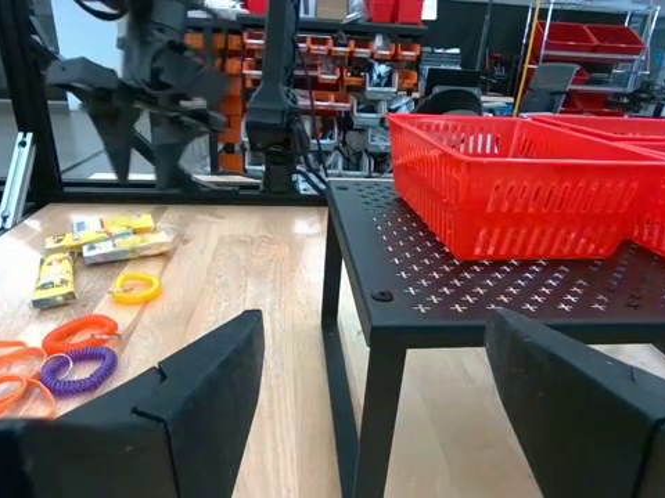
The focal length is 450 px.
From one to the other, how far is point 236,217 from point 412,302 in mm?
518

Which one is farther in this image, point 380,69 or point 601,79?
point 601,79

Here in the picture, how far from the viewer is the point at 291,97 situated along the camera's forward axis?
2.253 ft

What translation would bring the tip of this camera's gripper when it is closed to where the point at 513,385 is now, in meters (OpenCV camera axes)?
(0.028, 0.009, -0.016)

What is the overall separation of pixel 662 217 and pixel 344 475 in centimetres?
23.2

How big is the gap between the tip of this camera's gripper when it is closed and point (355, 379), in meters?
0.257

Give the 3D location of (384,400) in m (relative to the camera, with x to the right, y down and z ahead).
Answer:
(0.022, 0.066, 0.194)

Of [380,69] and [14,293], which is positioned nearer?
[14,293]

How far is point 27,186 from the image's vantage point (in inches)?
25.65

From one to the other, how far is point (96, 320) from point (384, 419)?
1.002 ft

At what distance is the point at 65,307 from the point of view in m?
0.424

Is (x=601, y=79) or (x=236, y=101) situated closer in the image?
(x=236, y=101)

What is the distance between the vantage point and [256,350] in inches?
3.84

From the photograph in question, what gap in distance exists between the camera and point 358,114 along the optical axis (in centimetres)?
230.2

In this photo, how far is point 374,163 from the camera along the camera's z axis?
2439 millimetres

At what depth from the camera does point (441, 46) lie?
4.281 meters

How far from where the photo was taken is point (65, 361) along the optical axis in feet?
1.137

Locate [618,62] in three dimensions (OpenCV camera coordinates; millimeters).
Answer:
(2297, -1497, 3597)

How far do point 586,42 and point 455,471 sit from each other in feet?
13.741

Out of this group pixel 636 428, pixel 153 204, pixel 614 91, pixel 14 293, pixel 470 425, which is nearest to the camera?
pixel 636 428

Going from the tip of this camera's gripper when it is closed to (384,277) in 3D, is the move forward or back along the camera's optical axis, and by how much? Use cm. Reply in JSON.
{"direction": "forward", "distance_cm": 10.5}

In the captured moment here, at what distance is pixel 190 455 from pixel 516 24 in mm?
4720

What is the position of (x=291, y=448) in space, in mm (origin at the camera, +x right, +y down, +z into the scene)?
(-26, 128, 285)

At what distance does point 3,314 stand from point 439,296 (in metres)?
0.409

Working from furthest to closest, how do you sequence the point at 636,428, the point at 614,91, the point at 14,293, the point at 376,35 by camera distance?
the point at 614,91 → the point at 376,35 → the point at 14,293 → the point at 636,428

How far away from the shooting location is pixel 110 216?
65.5 cm

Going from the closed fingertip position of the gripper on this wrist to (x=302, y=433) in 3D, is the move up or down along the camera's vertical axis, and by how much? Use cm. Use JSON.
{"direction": "down", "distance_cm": 10.4}
